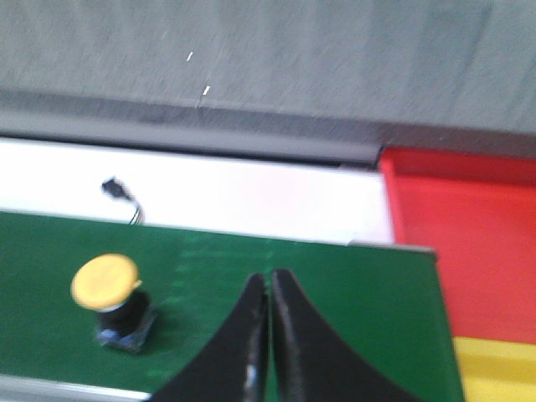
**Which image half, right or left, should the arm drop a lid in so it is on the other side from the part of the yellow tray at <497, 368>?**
left

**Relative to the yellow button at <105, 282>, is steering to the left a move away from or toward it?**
toward

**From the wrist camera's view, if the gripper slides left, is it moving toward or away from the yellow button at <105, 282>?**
toward

